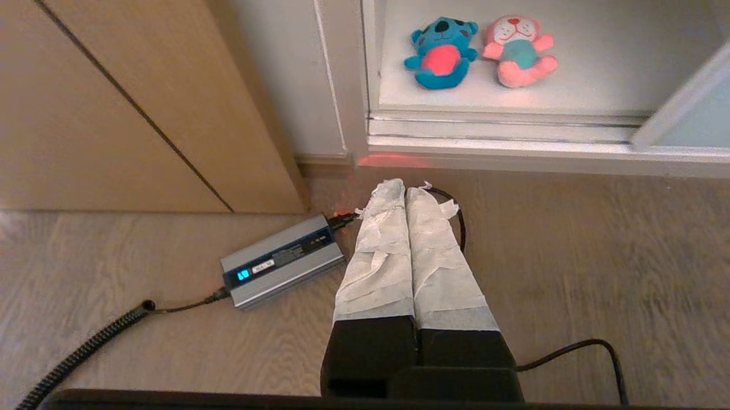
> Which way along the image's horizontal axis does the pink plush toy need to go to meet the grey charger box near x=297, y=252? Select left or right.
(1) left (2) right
(1)
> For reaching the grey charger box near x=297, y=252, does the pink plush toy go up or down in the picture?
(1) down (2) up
(1)
